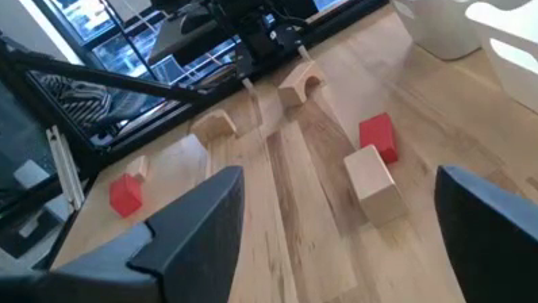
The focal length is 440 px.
The lateral move that lines the hand up with the red block located at (377, 127) is 59 mm right.
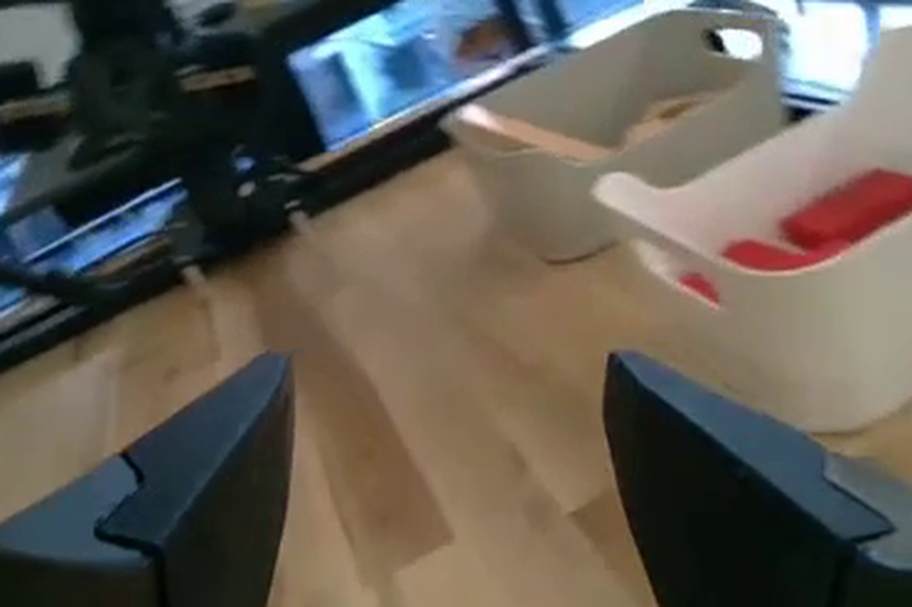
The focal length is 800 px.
The lateral move that lines the hand up with the red block located at (878, 197) is 238 mm right.
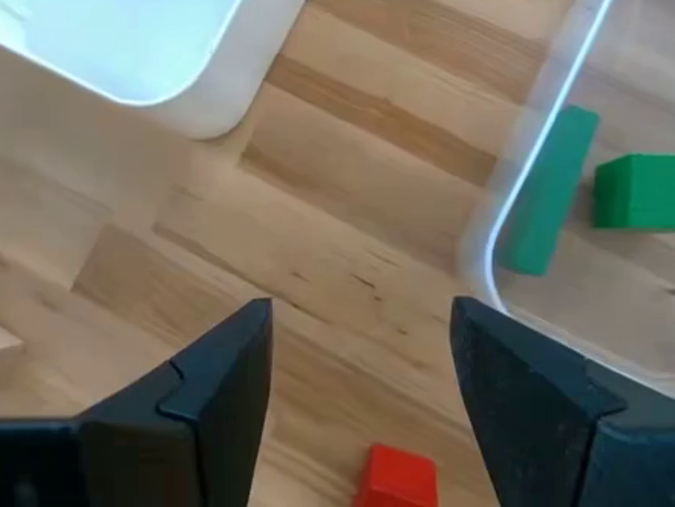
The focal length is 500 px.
The lateral move that lines the hand up with the red block located at (400, 471) is 24 mm right.
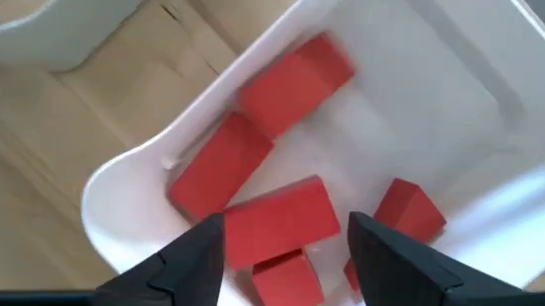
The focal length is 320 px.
The lateral move that lines the hand up with the red block located at (235, 151) is 24 mm left.
